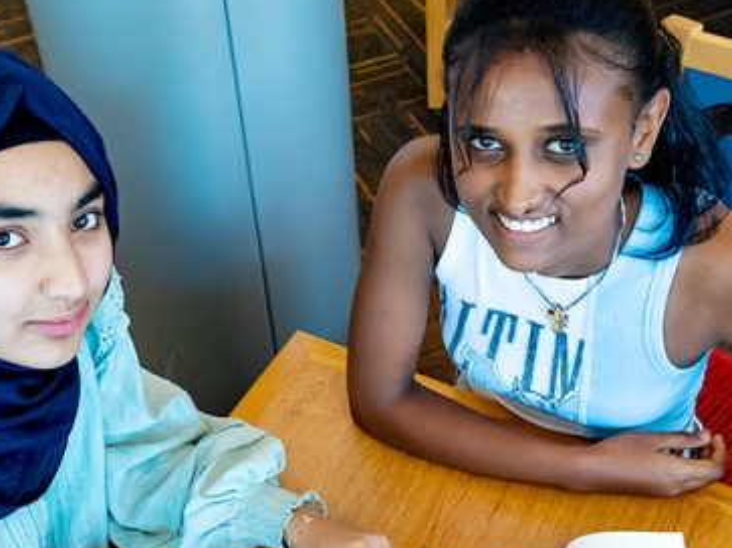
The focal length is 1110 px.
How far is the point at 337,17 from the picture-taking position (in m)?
1.64

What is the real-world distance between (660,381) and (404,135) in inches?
65.0

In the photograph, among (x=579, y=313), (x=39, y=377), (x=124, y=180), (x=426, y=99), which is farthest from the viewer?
(x=426, y=99)

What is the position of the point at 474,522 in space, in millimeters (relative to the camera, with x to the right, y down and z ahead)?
(106, 244, 1087)

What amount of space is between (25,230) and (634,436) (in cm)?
62

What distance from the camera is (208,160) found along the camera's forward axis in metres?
1.57

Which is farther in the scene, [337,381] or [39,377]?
[337,381]

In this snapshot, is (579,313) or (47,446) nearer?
(47,446)

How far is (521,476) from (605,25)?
1.43 ft

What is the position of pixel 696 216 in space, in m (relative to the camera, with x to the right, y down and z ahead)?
(0.33, -0.06, 1.14)

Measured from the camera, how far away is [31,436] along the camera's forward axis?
3.26 ft

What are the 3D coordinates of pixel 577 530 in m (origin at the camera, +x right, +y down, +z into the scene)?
(0.20, 0.25, 1.07)

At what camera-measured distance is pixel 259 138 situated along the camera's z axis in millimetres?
1592

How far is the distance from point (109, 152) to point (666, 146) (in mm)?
773

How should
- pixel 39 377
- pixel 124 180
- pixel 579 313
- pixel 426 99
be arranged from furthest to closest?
pixel 426 99 → pixel 124 180 → pixel 579 313 → pixel 39 377

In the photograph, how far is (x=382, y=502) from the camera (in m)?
1.12

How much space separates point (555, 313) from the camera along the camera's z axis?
4.05ft

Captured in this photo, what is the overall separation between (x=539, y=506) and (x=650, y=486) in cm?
11

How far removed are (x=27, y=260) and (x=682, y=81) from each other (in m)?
0.65

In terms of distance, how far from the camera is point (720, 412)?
1.53m

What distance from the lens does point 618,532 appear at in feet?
3.39

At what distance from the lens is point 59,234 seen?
35.8 inches

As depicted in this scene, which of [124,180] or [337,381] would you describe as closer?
[337,381]
